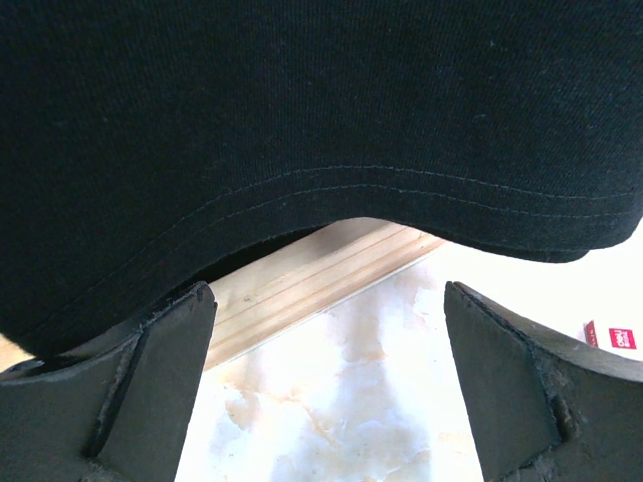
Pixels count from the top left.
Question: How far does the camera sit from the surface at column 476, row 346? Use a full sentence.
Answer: The distance from the camera to the surface at column 476, row 346 is 0.115 m.

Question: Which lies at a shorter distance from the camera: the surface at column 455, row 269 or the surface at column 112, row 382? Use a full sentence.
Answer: Of the surface at column 112, row 382 and the surface at column 455, row 269, the one nearer the lens is the surface at column 112, row 382.

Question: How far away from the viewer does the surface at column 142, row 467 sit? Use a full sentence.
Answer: Relative to the camera, the surface at column 142, row 467 sits at a depth of 0.093 m.

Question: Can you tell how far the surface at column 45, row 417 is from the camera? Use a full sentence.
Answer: The distance between the lens and the surface at column 45, row 417 is 0.062 m.

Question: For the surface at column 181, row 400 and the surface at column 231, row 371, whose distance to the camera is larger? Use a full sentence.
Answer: Ranking the surface at column 181, row 400 and the surface at column 231, row 371 by depth, the farther comes out as the surface at column 231, row 371.

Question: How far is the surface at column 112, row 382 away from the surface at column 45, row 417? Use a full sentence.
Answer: Between the surface at column 112, row 382 and the surface at column 45, row 417, the distance is 0.019 m.

